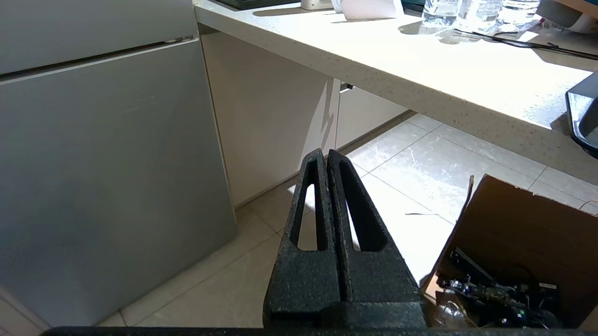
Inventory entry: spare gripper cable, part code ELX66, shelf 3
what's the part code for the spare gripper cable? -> ELX66
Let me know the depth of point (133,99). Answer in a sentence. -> From the viewpoint of this photo, point (133,99) is 694 mm away.
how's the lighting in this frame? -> harsh sunlight, bright patches and strong shadows
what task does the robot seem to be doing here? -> unclear, gripper closed and holding nothing visible
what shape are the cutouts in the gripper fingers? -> long, tapered slots
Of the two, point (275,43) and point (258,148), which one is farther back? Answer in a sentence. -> In this photo, of point (275,43) and point (258,148), the more distant one is point (258,148).
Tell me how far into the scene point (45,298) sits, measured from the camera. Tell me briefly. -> The z-distance from the camera to point (45,298) is 797 mm.
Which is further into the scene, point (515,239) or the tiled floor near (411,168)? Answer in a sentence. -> Of point (515,239) and the tiled floor near (411,168), the more remote from the camera is the tiled floor near (411,168).
